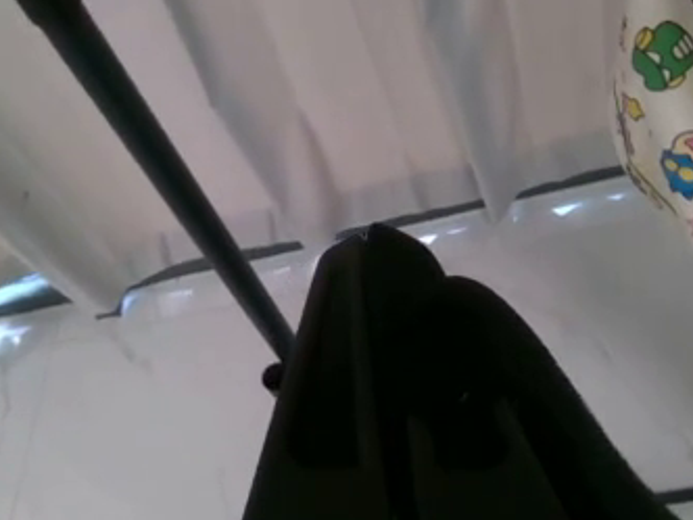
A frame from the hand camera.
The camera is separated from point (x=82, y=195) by 4.7 ft.
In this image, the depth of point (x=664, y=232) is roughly 4.4 ft.
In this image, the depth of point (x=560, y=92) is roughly 4.4 ft.
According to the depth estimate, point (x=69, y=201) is 4.7 ft from the camera.
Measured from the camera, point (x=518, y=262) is 4.6 ft away.
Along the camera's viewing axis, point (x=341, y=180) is 4.8 ft out.
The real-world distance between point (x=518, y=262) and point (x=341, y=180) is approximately 1.3 ft.
